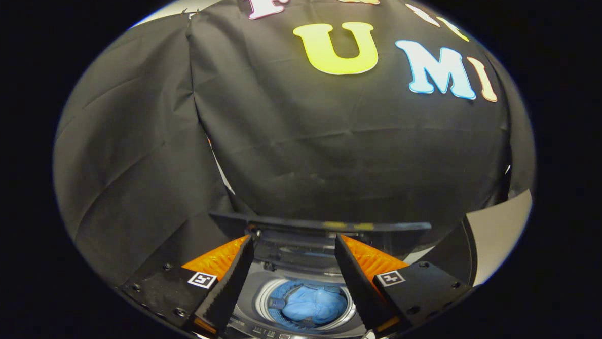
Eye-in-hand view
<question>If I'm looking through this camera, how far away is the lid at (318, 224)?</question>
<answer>The depth is 20.1 cm.</answer>
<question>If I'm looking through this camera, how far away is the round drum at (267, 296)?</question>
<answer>The depth is 33.8 cm.</answer>
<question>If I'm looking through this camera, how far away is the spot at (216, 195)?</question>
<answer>The depth is 66.6 cm.</answer>
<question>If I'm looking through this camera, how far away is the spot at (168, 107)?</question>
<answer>The depth is 44.7 cm.</answer>
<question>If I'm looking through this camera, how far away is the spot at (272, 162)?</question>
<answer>The depth is 71.4 cm.</answer>
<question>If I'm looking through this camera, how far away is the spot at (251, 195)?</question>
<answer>The depth is 78.8 cm.</answer>
